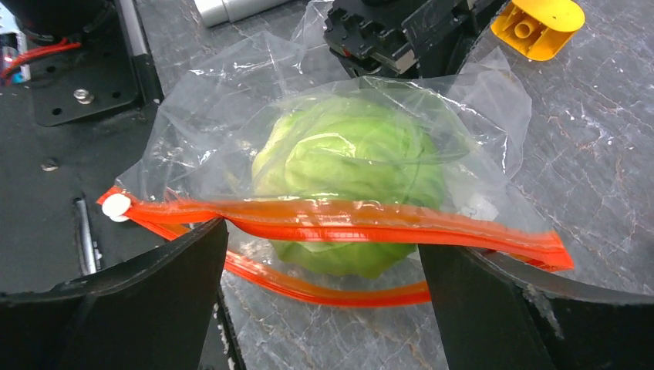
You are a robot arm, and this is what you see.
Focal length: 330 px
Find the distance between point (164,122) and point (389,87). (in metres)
0.163 metres
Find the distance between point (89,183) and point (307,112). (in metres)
0.160 metres
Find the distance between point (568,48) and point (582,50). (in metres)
0.012 metres
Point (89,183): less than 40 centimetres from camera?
yep
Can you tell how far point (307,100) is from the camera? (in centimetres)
17.5 centimetres
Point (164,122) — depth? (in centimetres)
23.7 centimetres
